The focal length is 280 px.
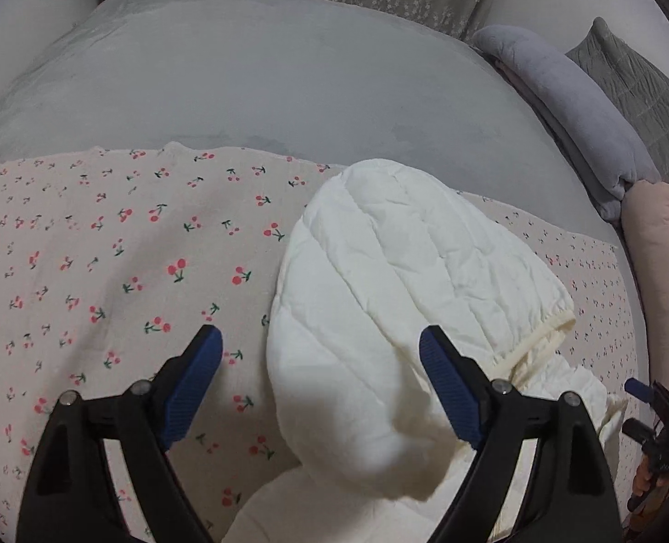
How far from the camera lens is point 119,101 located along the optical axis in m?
0.224

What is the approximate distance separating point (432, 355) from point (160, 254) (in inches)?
6.91

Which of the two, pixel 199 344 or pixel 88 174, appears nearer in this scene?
pixel 199 344

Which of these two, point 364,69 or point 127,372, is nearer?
point 127,372

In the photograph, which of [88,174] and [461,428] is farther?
[88,174]

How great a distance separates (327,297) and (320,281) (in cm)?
1.0

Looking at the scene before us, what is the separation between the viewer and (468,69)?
53.8 cm

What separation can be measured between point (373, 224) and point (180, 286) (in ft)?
0.433

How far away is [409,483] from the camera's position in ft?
0.363

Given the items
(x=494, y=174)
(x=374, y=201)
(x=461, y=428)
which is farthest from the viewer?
(x=494, y=174)

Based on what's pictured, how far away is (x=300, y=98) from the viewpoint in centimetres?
29.0

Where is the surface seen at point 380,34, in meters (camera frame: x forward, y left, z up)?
(0.486, -0.118, 0.550)

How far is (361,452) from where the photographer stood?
116mm

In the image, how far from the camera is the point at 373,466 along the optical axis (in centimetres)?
11.3

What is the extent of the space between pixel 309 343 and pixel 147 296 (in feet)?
0.368

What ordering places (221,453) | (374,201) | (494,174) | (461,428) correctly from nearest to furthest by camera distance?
(461,428), (221,453), (374,201), (494,174)

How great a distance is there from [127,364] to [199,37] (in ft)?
1.664

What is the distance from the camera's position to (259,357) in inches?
6.50

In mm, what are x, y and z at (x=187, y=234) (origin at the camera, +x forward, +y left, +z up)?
(179, 103, 25)

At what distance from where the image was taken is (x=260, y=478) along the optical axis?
131 millimetres

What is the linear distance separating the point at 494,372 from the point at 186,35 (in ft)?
2.052

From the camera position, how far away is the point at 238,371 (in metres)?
0.158

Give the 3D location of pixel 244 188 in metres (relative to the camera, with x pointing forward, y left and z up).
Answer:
(0.206, 0.070, 0.064)
